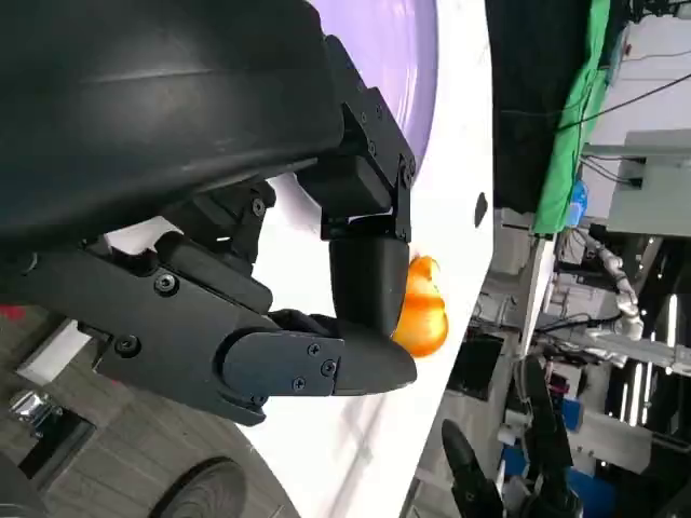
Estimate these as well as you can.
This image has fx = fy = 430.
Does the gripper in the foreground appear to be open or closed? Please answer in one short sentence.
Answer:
The gripper appears to be closed, as its fingertips meet.
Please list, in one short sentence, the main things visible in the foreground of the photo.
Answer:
The foreground shows a black robotic gripper, a white table, a purple dish and a shiny orange object.
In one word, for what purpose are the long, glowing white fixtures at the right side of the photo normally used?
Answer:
Lighting
distance camera the point at 423,308
Answer in mm. Format: JSON
Answer:
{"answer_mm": 371}
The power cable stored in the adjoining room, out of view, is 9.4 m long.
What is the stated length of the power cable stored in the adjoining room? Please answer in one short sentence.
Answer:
The power cable is stated to be 9.4 m long.
